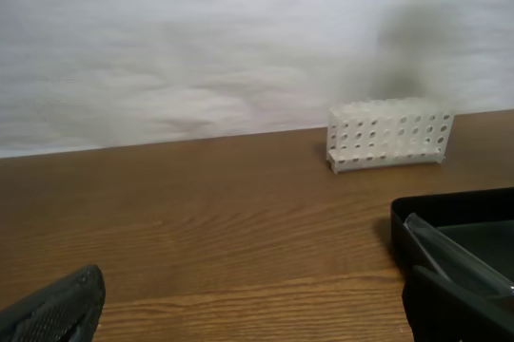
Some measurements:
the white rack located at (389, 132) left or right of hand:
right
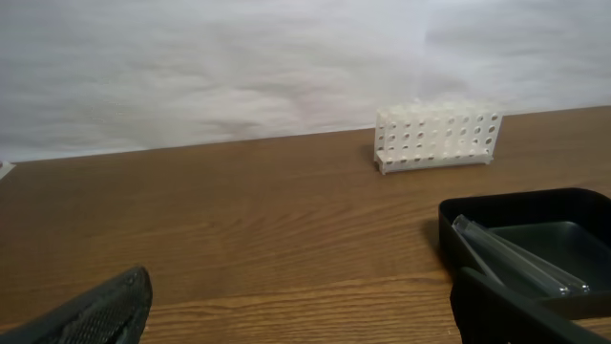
the black tray located at (555, 221) left or right of hand:
right
